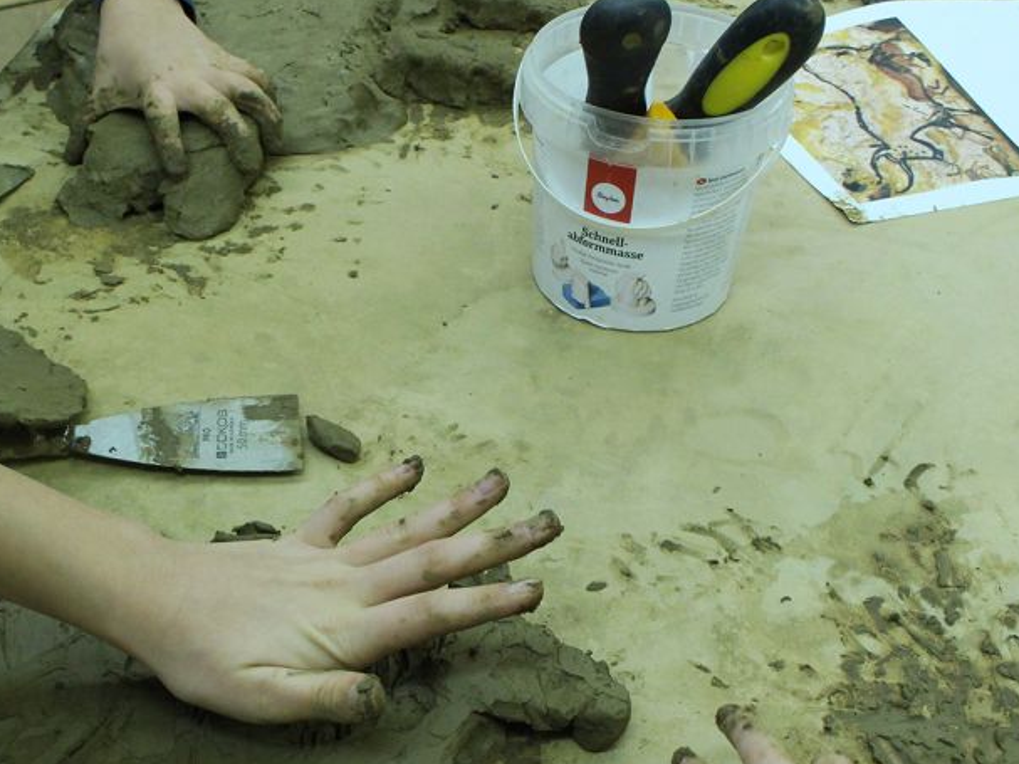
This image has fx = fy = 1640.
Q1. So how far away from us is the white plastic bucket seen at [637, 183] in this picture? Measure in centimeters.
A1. 74.6 cm.

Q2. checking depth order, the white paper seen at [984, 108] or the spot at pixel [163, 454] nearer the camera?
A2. The spot at pixel [163, 454].

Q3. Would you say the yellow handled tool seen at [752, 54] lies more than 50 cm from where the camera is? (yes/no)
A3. Yes.

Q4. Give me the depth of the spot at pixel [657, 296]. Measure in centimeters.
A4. 78.8 cm.

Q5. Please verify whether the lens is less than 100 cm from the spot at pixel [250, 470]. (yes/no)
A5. Yes.

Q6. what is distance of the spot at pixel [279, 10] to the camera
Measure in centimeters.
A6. 96.5 cm.

